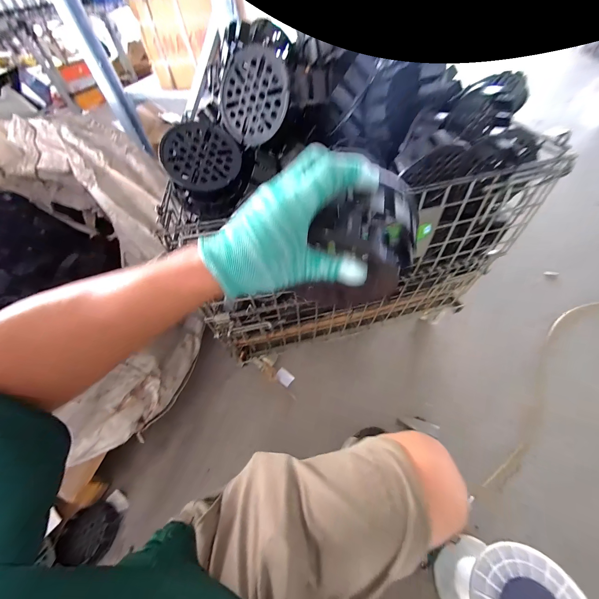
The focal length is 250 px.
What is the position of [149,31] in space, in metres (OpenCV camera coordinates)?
(-0.493, -0.882, 0.834)

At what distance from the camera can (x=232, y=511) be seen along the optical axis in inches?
14.09

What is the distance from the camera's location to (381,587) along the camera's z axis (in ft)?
0.977

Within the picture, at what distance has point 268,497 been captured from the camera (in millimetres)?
341

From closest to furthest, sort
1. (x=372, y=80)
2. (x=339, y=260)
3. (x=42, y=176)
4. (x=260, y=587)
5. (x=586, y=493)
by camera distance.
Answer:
(x=339, y=260) < (x=260, y=587) < (x=372, y=80) < (x=586, y=493) < (x=42, y=176)

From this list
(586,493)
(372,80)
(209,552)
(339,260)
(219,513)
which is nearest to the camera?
(339,260)

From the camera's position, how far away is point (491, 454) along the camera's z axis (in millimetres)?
731

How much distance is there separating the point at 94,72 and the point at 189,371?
1121 millimetres

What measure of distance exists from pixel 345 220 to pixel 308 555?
0.376 meters

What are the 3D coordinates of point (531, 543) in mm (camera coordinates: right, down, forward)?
(559, 588, 612)

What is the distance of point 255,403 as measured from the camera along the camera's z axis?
33.14 inches

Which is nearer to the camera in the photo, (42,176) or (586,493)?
(586,493)

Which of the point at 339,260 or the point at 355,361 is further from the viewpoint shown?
the point at 355,361

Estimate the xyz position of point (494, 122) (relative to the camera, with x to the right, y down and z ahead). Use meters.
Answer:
(0.371, -0.337, 0.484)

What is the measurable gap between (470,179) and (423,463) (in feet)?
1.531

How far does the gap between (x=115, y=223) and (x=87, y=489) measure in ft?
2.460

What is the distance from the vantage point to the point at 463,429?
769 mm

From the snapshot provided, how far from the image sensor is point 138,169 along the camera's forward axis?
792mm

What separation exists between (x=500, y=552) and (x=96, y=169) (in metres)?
1.340

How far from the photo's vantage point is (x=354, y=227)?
233 millimetres

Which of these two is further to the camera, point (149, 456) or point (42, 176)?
point (42, 176)

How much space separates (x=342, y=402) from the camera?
85.5 cm

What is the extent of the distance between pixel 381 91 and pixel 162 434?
3.399 feet
